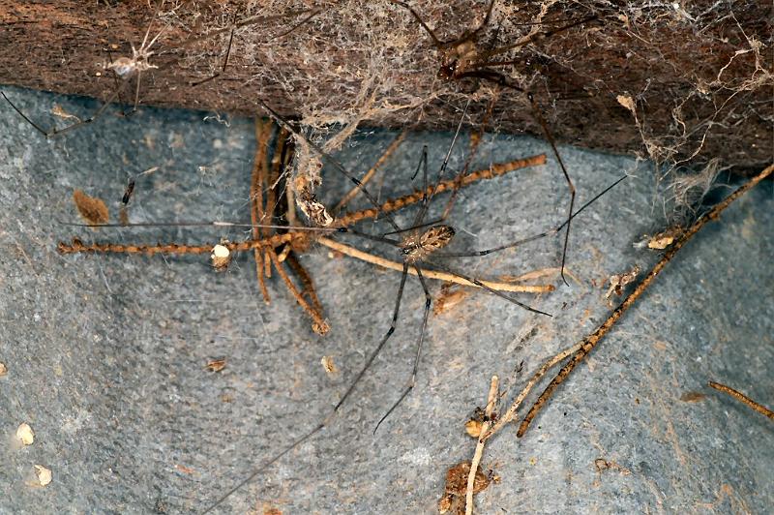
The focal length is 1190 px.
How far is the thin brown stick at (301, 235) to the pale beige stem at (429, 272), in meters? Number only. 0.016
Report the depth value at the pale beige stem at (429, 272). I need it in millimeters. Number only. 135
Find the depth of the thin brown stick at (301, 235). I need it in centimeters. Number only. 13.9
